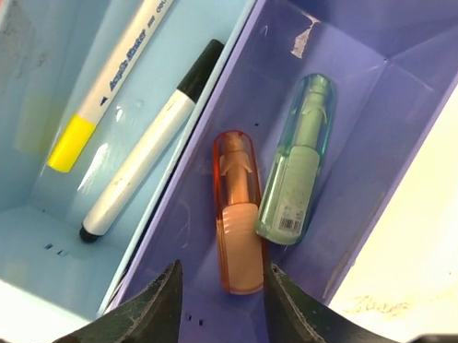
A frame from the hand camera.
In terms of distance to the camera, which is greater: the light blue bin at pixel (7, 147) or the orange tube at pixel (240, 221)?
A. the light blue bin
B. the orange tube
B
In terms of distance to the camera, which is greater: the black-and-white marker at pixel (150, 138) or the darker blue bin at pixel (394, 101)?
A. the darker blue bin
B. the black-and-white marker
B
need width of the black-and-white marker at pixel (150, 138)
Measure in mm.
14 mm
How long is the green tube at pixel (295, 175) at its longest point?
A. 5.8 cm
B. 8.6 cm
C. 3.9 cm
B
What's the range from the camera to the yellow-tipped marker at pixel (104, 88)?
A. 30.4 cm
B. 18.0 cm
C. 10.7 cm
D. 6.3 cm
B
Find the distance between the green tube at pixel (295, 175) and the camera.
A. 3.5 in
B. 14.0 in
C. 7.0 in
C
